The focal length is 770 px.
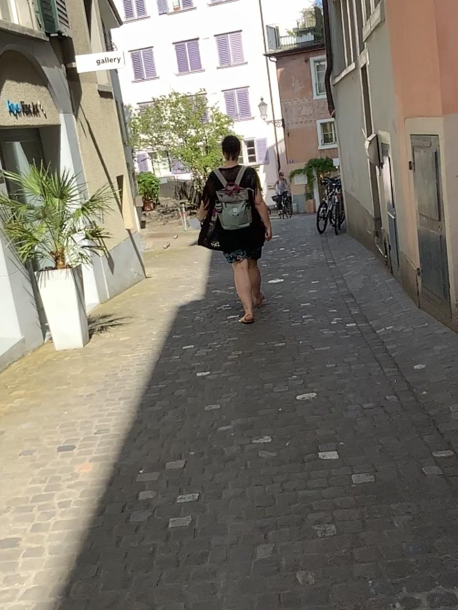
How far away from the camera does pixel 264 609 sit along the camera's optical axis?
2374 millimetres

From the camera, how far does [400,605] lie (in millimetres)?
2292

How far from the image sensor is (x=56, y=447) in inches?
161

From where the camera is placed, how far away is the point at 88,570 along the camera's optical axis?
2.76 metres

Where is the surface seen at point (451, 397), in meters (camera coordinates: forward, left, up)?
(4.05, -1.19, -0.50)

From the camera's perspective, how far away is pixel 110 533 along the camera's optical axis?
3.01 metres

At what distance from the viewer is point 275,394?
4.52 meters

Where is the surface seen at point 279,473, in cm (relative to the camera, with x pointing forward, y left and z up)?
(340, -22, -75)

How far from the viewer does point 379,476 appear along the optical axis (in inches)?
127

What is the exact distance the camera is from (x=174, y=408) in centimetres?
448

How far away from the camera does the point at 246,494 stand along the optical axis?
10.6 feet
